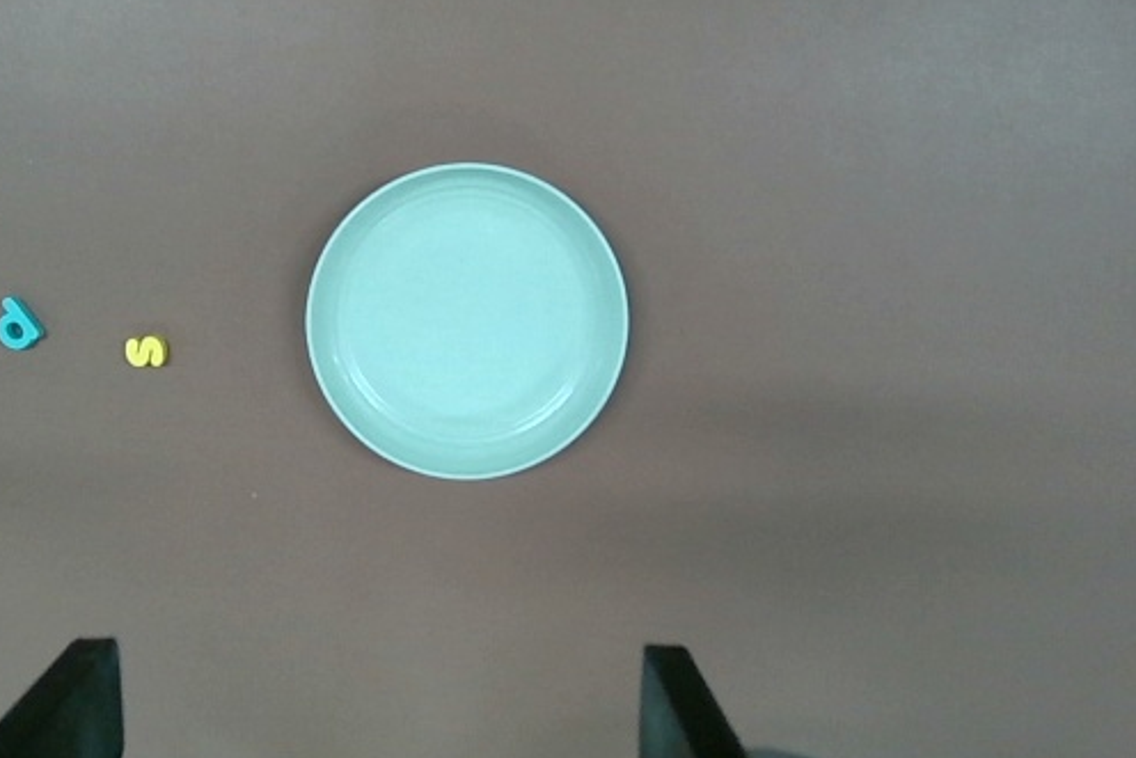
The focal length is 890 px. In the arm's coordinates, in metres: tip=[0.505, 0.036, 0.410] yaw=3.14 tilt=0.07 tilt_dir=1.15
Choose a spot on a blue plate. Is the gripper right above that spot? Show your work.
Blue plate: at (466, 314)
Spot straight below the gripper: (442, 321)
Offset right in the picture ≈ 0.015 m
Offset up in the picture ≈ 0.004 m
Picture right, in the arm's axes = (cos(yaw), sin(yaw)) = (cos(3.14), sin(3.14)) = (-1.000, 0.002)
Picture up, in the arm's axes = (-sin(yaw), cos(yaw)) = (-0.002, -1.000)
Move = offset right × picture right + offset up × picture up = 0.015 × (-1.000, 0.002) + 0.004 × (-0.002, -1.000) = (-0.015, -0.004) m
Goal = tip + move = (0.505, 0.036) + (-0.015, -0.004) = (0.490, 0.032) m
Length of the move = √((-0.015)² + (-0.004)²) = 0.016 m
Lined up (within 0.02 m)? 0.016 < 0.02, so yes
